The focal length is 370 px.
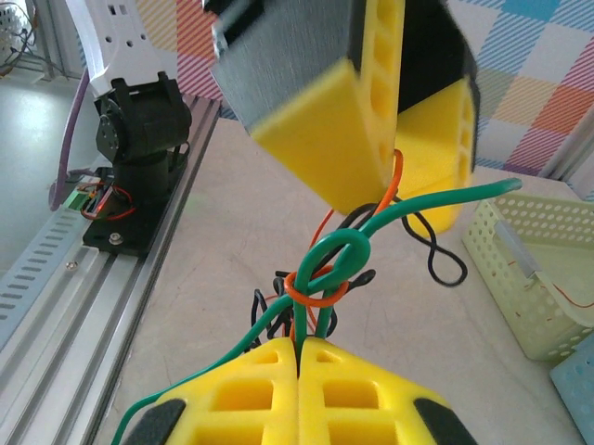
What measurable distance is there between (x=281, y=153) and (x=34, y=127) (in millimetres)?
581

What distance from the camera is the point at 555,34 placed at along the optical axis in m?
0.615

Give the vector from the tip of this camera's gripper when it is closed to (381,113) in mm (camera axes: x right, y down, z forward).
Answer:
(22, -64, 2)

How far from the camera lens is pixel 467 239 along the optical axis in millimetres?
507

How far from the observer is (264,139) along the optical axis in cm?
9.7

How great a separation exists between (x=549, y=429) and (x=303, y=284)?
38.5 cm

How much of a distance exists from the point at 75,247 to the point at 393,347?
1.143 ft

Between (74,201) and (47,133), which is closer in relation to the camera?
(74,201)

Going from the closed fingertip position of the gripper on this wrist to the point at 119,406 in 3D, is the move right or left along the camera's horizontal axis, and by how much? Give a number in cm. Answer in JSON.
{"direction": "left", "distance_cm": 13.7}

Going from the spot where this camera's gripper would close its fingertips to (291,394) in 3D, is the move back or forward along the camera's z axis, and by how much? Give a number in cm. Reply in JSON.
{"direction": "back", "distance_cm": 2.7}

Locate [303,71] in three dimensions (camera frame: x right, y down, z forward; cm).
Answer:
(0.3, -3.7, 8.8)

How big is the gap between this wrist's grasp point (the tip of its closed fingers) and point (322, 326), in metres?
0.012

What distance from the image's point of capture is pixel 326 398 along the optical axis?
71mm

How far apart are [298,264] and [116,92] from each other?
0.259 m

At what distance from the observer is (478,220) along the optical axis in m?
0.482

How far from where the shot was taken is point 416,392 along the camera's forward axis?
65 mm

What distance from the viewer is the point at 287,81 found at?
0.298 ft

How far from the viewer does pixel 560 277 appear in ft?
1.635

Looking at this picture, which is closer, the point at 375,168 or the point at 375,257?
the point at 375,168

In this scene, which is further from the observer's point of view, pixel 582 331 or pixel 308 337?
pixel 582 331

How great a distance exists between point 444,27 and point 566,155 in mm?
805

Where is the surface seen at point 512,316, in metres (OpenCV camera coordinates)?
(0.251, 0.106, 0.411)

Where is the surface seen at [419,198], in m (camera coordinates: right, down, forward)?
(0.029, -0.006, 0.083)

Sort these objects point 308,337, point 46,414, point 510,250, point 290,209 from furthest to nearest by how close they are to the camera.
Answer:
point 290,209, point 510,250, point 46,414, point 308,337

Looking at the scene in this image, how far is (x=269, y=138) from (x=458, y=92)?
8.9 cm

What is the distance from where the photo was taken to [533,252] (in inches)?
20.93

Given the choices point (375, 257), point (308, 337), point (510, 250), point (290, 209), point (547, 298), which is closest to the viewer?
point (308, 337)
